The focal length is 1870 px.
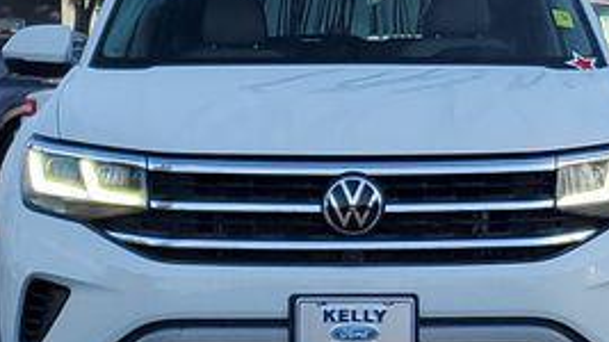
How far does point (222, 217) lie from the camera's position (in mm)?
5043

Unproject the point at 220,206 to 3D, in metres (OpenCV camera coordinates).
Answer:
(-0.23, 0.09, 5.04)

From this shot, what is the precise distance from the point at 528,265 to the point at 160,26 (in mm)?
1962

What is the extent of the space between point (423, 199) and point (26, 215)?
1117mm

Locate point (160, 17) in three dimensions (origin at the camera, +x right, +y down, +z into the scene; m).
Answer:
(-0.49, -0.53, 6.45)

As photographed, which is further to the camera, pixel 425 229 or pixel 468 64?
pixel 468 64

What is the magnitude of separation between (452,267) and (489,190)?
0.82 ft

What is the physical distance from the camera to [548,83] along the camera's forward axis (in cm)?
564

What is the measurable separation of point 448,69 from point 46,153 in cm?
129

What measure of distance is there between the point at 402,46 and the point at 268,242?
1.40 m

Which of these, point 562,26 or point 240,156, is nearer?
point 240,156

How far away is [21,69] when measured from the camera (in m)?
7.12

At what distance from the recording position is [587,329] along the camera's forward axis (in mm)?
4979

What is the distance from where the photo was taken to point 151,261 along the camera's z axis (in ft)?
16.5

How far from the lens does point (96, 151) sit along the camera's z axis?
17.0 ft

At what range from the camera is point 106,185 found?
5140mm

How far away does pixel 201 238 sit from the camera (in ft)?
16.5

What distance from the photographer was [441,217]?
197 inches

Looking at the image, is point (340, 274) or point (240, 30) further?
point (240, 30)

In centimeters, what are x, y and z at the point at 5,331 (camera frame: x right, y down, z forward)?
(-83, 45, 529)

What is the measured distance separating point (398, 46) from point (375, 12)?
10.4 inches
